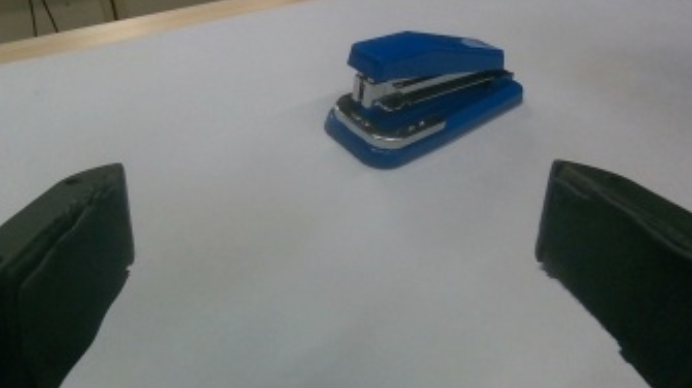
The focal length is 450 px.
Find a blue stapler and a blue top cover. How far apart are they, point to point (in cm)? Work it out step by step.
Blue stapler: pixel (432, 85), depth: about 26.2 cm
Blue top cover: pixel (403, 54), depth: about 22.8 cm
Gap in the image plane: about 2.8 cm
Depth gap = 26.2 - 22.8 = 3.4 cm
Straight-line distance = sqrt(gap in the image plane^2 + depth gap^2) = sqrt(2.8^2 + 3.4^2) = 4.4 cm
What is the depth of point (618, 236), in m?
0.073
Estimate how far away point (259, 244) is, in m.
0.201
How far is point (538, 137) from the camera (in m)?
0.267
